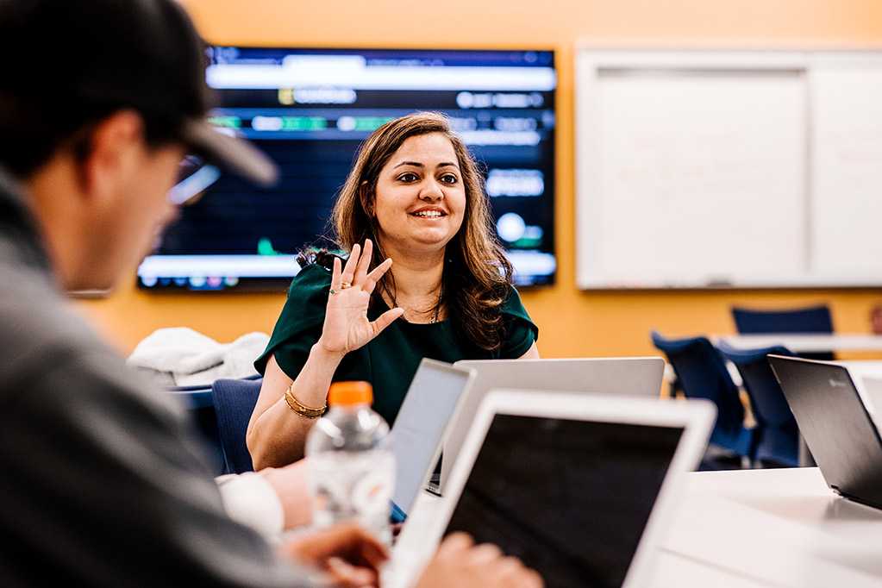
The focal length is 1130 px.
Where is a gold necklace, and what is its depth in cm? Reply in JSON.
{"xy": [396, 306], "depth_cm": 191.9}
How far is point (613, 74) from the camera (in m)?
3.579
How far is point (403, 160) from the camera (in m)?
1.947
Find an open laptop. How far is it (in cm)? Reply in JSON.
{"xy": [545, 380], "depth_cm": 152.6}
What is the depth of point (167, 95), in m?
1.063
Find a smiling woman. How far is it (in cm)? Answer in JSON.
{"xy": [415, 277], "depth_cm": 196.2}
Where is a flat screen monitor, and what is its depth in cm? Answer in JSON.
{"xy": [328, 142], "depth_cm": 344.5}
